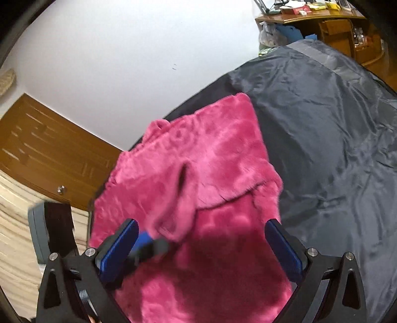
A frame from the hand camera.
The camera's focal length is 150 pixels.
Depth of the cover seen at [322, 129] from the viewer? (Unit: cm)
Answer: 15.5 cm
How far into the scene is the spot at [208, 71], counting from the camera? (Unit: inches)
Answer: 47.9 in
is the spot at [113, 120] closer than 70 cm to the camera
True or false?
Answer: false
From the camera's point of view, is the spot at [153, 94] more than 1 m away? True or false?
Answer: true
